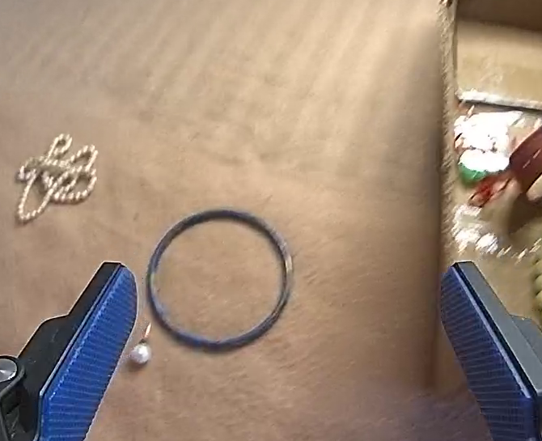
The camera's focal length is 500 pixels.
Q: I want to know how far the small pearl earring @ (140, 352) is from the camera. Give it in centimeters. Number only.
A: 22.0
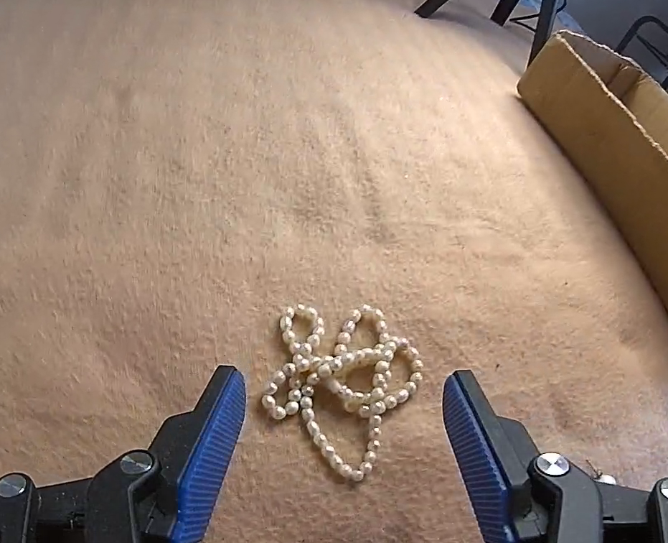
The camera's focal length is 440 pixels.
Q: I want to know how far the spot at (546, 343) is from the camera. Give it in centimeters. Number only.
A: 17.9
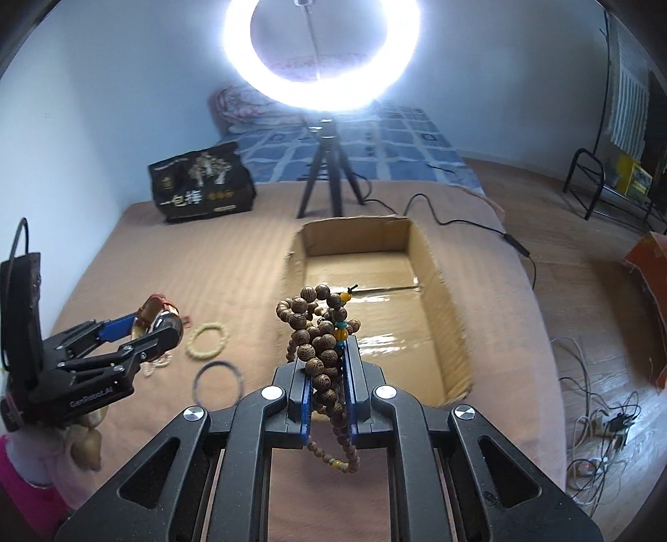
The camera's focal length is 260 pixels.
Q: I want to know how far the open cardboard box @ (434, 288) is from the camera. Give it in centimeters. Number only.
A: 28.9
